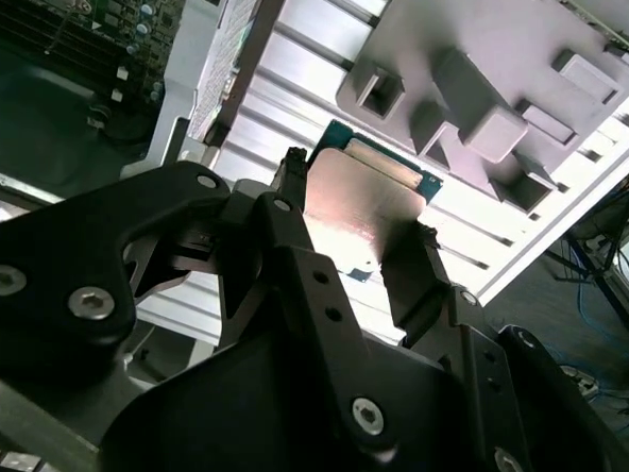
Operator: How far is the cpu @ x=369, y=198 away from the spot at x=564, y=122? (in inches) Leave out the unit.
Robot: 12.5
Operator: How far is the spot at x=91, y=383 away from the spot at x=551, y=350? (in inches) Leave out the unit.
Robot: 84.6
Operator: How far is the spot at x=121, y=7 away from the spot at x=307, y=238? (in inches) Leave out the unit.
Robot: 12.3
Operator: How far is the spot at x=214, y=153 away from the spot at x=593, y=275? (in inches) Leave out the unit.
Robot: 45.0
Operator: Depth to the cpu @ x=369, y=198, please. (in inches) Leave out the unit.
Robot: 5.6
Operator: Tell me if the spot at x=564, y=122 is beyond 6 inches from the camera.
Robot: Yes.
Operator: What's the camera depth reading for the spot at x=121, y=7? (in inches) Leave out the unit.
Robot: 12.5
